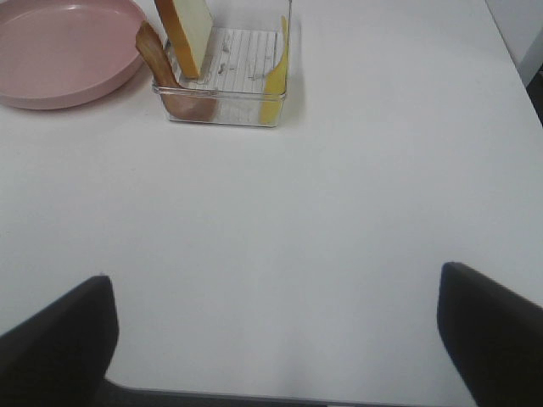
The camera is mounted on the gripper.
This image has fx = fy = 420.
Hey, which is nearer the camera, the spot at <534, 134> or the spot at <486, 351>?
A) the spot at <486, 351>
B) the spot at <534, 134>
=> A
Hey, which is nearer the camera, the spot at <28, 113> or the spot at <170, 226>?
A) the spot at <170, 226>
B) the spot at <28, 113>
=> A
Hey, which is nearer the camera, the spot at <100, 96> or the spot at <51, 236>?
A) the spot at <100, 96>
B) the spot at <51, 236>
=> B
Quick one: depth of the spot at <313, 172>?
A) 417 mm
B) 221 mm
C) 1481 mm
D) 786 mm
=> A
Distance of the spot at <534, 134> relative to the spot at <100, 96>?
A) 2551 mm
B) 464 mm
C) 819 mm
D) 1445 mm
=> B
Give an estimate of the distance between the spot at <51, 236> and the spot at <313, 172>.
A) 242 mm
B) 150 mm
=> A
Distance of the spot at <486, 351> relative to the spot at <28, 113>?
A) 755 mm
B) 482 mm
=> B
